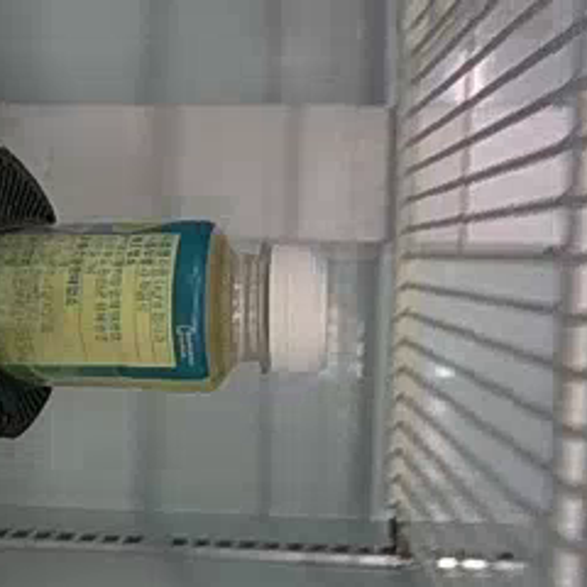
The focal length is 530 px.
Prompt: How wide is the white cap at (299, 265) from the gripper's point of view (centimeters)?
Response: roughly 1.6 centimeters

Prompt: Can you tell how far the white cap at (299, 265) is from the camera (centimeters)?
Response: That's 15.5 centimeters.

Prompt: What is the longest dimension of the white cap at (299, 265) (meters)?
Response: Approximately 0.037 meters.

